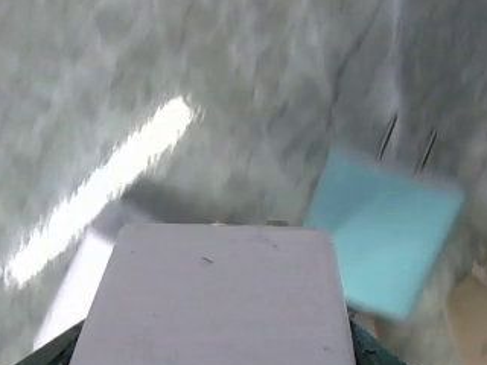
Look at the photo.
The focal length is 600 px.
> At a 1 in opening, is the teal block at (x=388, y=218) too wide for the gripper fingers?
yes
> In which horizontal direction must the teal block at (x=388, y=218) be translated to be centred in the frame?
left
